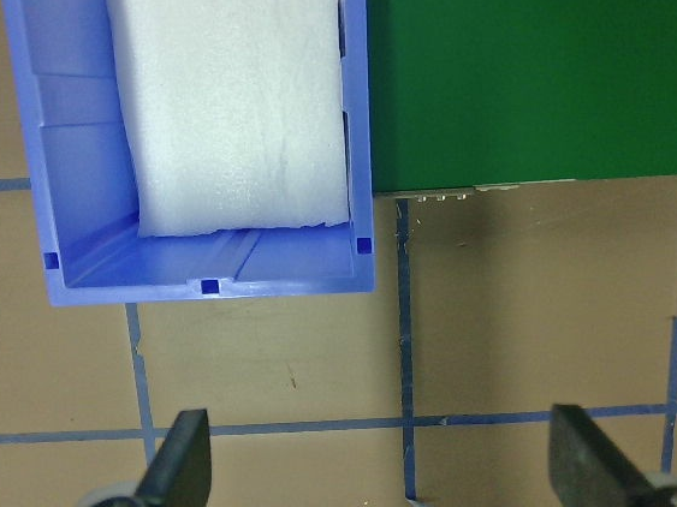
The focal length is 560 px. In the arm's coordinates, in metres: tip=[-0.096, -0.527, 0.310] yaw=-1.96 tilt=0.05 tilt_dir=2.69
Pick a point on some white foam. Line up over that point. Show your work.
White foam: pixel (225, 31)
Where the gripper would land: (355, 266)
Gap right in the image ≈ -0.091 m
Gap up in the image ≈ 0.154 m
Image right, in the arm's axes = (cos(yaw), sin(yaw)) = (cos(-1.96), sin(-1.96)) = (-0.379, -0.925)
Image up, in the arm's axes = (-sin(yaw), cos(yaw)) = (0.925, -0.379)
Move = gap right × image right + gap up × image up = -0.091 × (-0.379, -0.925) + 0.154 × (0.925, -0.379) = (0.177, 0.026) m
New position = tip + move = (-0.096, -0.527) + (0.177, 0.026) = (0.081, -0.501) m
Length of the move = √(0.177² + 0.026²) = 0.179 m
Lined up to begin with (within 0.02 m)? 0.179 ≥ 0.02, so no
